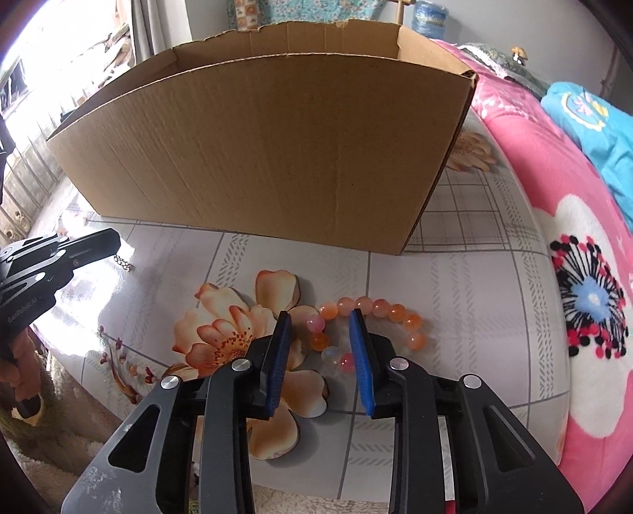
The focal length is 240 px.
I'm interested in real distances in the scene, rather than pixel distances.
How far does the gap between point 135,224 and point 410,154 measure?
8.58 inches

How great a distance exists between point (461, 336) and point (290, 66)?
0.477 feet

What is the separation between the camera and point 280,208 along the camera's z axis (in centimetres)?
12.5

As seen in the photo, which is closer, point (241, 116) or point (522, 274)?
point (241, 116)

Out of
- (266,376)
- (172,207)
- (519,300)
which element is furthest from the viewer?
(172,207)

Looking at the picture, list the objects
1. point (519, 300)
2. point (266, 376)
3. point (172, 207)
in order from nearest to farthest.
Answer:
point (266, 376), point (519, 300), point (172, 207)

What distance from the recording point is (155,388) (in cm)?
5.8

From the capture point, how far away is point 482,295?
122mm

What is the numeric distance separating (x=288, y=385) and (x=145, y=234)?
0.163 m

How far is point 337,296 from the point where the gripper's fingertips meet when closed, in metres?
0.019

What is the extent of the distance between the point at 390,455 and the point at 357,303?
87 mm

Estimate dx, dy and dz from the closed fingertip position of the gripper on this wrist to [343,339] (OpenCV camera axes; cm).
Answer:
(0.9, 0.5, -0.6)

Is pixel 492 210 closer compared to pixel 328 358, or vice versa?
pixel 328 358

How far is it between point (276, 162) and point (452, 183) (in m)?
0.145

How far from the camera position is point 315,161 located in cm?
9.3

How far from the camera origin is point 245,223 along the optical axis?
0.146 m

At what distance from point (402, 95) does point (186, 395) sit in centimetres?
11.9

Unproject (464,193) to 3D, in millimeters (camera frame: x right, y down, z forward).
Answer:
(109, -52, 161)

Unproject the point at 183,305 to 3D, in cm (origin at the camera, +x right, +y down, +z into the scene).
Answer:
(-8.8, 2.8, 13.4)

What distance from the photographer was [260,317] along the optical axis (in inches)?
5.14

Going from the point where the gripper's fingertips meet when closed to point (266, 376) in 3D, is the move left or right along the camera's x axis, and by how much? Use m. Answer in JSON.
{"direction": "left", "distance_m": 0.020}

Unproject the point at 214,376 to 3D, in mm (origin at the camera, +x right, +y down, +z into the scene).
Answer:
(-36, 38, 68)

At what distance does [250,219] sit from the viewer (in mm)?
140

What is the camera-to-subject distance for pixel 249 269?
0.477 feet

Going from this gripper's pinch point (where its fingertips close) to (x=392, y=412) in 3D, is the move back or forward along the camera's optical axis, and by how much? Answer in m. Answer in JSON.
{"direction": "back", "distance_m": 0.065}

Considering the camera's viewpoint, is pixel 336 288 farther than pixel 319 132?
Yes

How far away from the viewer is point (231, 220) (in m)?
0.145
